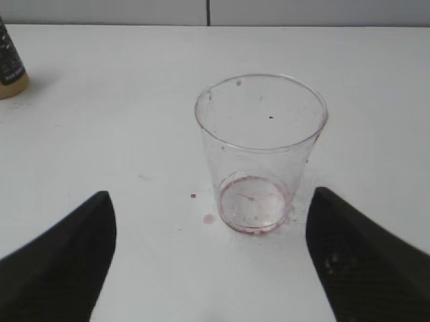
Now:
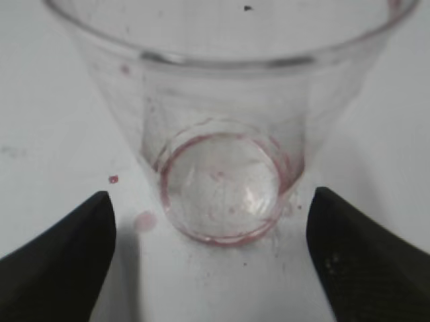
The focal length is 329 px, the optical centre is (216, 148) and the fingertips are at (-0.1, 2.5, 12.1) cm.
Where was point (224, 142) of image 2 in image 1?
[253, 181]
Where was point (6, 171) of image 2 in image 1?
[141, 187]
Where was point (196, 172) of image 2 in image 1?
[238, 195]
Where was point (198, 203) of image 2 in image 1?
[238, 212]
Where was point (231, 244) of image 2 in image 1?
[254, 234]
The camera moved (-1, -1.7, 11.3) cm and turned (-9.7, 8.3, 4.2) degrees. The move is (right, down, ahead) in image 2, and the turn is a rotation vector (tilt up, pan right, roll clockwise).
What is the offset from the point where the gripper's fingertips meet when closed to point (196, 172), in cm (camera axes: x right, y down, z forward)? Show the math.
Same point in image 1: (238, 195)
Lens distortion: small
With the camera's turn undone = (238, 195) rotated by (9.7, -8.3, -4.2) degrees = (192, 139)
Parallax in y = 139 - 172 = -33 px
Pixels from centre = 139 - 148 = -9 px
Depth = (focal length * move down - pixels from centre * move ahead) / parallax = (329 * (-1.7) - (-9) * 11.3) / (-33) = (-559.3 - (-101.7)) / (-33) = -457.6 / (-33) = 13.9 cm
Right of the camera = (x - centre x) * depth / focal length = (196 - 216) * 13.9 / 329 = -0.8 cm
Down from the camera = (y - centre y) * depth / focal length = (172 - 148) * 13.9 / 329 = 1.0 cm
Offset = (right, down, depth) - fingertips = (-0.8, 1.0, 13.9) - (-0.1, 2.5, 12.1) = (-0.7, -1.5, 1.8) cm
Between the fingers? no
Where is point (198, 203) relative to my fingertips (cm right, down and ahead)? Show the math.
Same point in image 1: (238, 212)
Lens distortion: small
With the camera's turn undone = (238, 212) rotated by (9.7, -8.3, -4.2) degrees = (193, 155)
Parallax in y = 155 - 203 = -48 px
Pixels from centre = 155 - 148 = 7 px
Depth = (focal length * move down - pixels from centre * move ahead) / parallax = (329 * (-1.7) - 7 * 11.3) / (-48) = (-559.3 - 79.1) / (-48) = -638.4 / (-48) = 13.3 cm
Right of the camera = (x - centre x) * depth / focal length = (198 - 216) * 13.3 / 329 = -0.7 cm
Down from the camera = (y - centre y) * depth / focal length = (203 - 148) * 13.3 / 329 = 2.2 cm
Offset = (right, down, depth) - fingertips = (-0.7, 2.2, 13.3) - (-0.1, 2.5, 12.1) = (-0.6, -0.3, 1.2) cm
Between the fingers? maybe
